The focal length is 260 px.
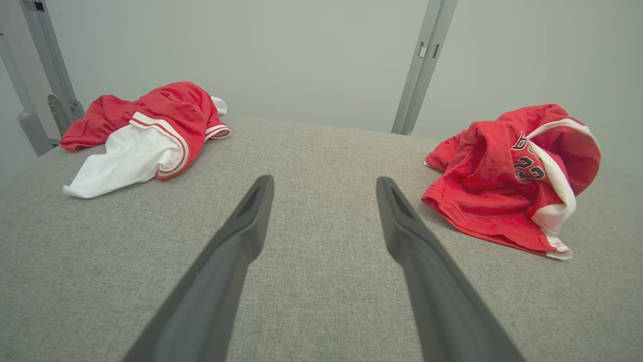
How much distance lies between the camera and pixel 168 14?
0.593 m

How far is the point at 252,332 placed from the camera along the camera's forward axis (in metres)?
0.173

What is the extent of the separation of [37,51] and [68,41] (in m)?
0.093

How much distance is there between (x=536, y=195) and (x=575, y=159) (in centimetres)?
6.6

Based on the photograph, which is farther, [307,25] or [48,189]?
[307,25]

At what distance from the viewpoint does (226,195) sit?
10.44 inches

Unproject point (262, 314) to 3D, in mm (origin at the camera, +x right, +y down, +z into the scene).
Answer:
(-42, 94, 181)

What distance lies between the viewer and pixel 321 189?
290 millimetres

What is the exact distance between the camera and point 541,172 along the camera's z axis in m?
0.268

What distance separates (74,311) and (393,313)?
0.223 metres

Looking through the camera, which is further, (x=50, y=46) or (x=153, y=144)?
(x=50, y=46)

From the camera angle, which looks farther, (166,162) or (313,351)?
(166,162)

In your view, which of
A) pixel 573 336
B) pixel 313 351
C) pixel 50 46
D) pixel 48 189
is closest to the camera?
pixel 313 351

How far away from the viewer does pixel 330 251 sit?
0.743 ft

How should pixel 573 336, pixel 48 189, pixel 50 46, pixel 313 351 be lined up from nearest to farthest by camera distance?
pixel 313 351, pixel 573 336, pixel 48 189, pixel 50 46

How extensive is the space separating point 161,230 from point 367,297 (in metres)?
0.183

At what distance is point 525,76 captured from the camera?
70.3cm

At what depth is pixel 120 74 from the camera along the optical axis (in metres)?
0.668

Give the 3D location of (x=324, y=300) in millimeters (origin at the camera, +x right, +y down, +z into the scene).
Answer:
(2, 90, 194)

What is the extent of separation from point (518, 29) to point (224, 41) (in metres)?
0.761

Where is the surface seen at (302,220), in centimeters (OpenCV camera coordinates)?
(-1.8, 3.8, 24.9)

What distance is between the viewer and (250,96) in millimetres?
717

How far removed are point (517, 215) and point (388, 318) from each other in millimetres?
205
